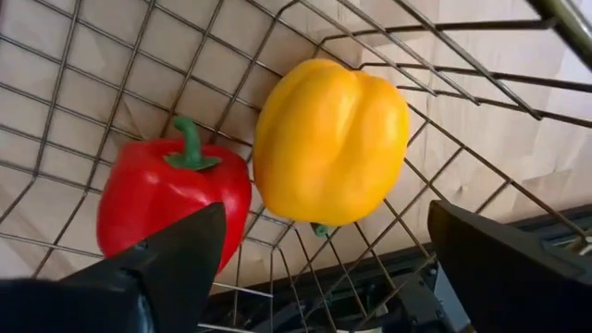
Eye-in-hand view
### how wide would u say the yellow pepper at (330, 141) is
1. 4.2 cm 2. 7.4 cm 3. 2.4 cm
2

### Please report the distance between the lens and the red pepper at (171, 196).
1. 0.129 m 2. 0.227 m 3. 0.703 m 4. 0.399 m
1

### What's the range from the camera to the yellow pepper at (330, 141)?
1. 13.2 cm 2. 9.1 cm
1

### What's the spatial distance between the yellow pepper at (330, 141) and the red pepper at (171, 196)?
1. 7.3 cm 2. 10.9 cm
1

